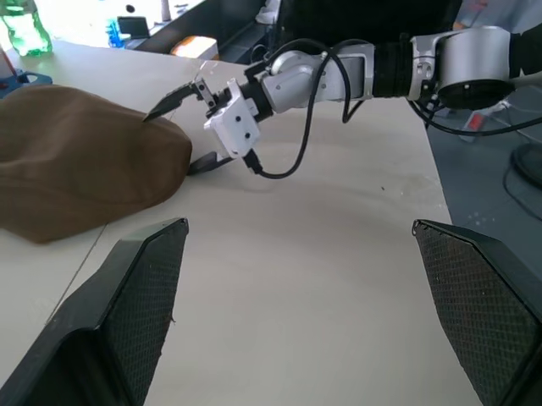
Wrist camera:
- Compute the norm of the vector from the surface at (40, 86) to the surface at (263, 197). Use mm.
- 296 millimeters
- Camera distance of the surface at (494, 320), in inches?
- 2.7 inches
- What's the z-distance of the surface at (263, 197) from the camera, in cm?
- 39.7 centimeters
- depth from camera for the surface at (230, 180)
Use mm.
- 414 millimeters
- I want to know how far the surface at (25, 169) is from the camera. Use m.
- 0.317 meters
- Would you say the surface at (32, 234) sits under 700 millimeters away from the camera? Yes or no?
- Yes
